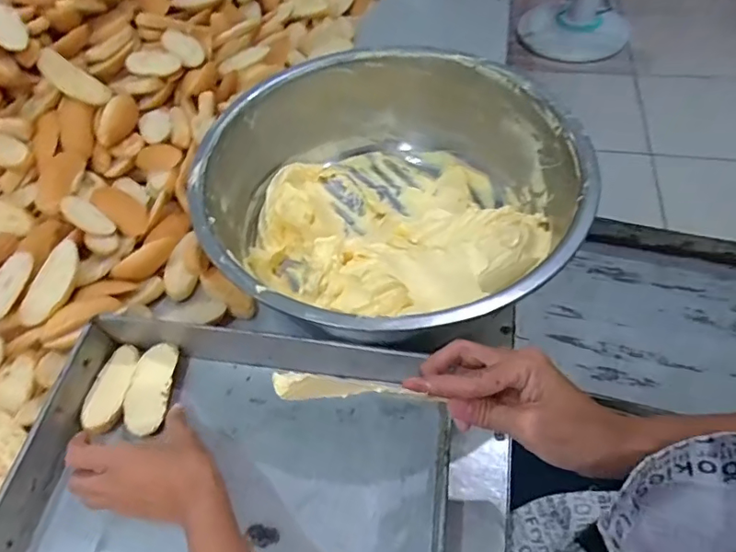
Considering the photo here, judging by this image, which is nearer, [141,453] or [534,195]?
[141,453]

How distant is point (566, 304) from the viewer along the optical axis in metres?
0.929

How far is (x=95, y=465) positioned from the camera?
1.348ft

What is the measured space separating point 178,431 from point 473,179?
1.499 feet

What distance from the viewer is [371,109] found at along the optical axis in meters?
0.668

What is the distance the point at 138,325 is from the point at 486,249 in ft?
1.144

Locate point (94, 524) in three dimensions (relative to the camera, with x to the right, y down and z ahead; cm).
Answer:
(-25.0, 22.7, 45.1)

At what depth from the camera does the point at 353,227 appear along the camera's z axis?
645 millimetres

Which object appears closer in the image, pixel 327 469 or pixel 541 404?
pixel 541 404

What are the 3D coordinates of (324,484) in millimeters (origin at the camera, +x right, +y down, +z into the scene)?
(-40, 190, 466)

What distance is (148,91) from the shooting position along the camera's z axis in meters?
0.695

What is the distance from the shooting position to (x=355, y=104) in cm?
66.2

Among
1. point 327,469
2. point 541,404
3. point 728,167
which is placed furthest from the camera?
point 728,167

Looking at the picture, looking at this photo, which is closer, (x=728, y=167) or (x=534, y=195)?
(x=534, y=195)

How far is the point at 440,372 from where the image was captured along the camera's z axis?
1.237ft

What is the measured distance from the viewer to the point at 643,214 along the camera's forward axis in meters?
1.843

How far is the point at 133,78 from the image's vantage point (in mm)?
705

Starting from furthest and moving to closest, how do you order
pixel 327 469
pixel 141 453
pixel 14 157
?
1. pixel 14 157
2. pixel 327 469
3. pixel 141 453

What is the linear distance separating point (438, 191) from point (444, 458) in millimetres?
358

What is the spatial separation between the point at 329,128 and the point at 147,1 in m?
0.354

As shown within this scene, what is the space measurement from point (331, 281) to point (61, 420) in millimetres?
288

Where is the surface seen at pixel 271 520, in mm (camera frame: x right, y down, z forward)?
(-85, 215, 448)

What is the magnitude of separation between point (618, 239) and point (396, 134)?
1.744 feet
